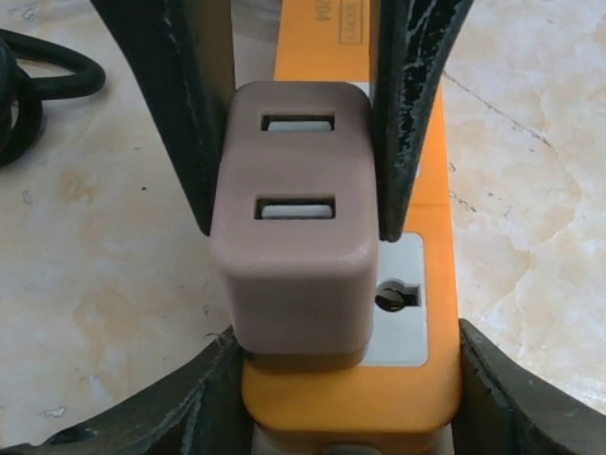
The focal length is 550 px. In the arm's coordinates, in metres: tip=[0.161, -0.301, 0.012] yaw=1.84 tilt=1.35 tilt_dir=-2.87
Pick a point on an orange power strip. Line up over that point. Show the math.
Orange power strip: pixel (383, 407)
Going straight down, the gripper lands at: (353, 332)
Gap right in the image ≈ 0.006 m
Gap up in the image ≈ -0.026 m
Image right, in the arm's axes = (cos(yaw), sin(yaw)) = (cos(1.84), sin(1.84)) = (-0.266, 0.964)
Image up, in the arm's axes = (-sin(yaw), cos(yaw)) = (-0.964, -0.266)
Move = gap right · image right + gap up · image up = 0.006 · (-0.266, 0.964) + (-0.026) · (-0.964, -0.266) = (0.023, 0.013) m
Target = tip + move = (0.161, -0.301) + (0.023, 0.013) = (0.184, -0.288) m
Length of the move = √(0.023² + 0.013²) = 0.026 m
Lined up before the move (within 0.02 m)? 0.026 ≥ 0.02, so no
